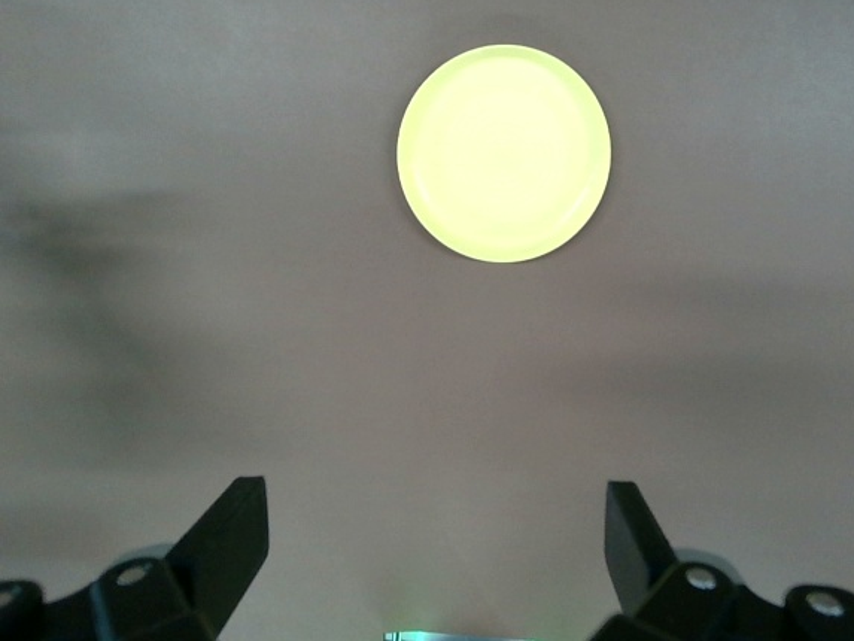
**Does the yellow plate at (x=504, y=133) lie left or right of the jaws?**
right

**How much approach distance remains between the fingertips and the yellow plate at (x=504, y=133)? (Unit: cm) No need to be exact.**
36

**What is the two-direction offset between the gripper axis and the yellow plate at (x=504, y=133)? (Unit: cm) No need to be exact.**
right: 3 / up: 15

